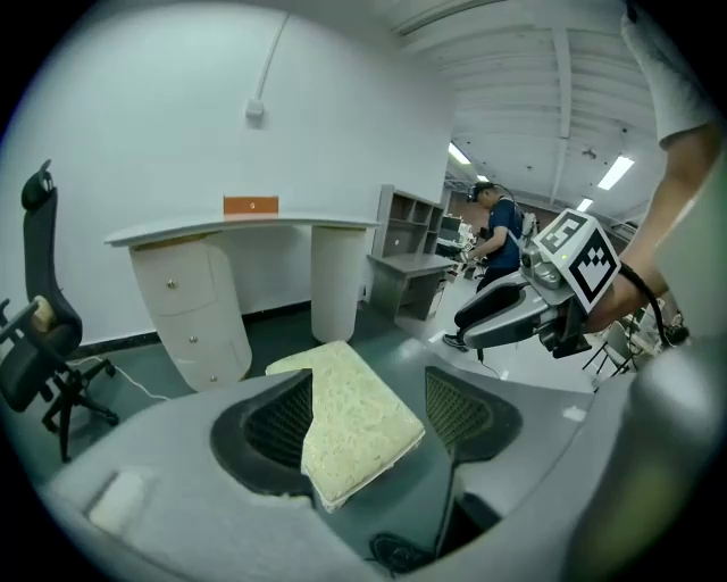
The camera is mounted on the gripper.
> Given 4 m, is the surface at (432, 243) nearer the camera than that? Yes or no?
Yes
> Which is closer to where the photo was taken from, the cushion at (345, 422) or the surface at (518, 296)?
surface at (518, 296)
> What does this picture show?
A fisheye view of a room with a robotic gripper near a pale yellow patterned cushion, a white desk and a black office chair by the wall, and a person in a dark shirt standing in the background.
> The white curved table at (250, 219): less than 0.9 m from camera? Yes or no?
Yes
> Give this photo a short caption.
Gripper over a pale yellow patterned cushion
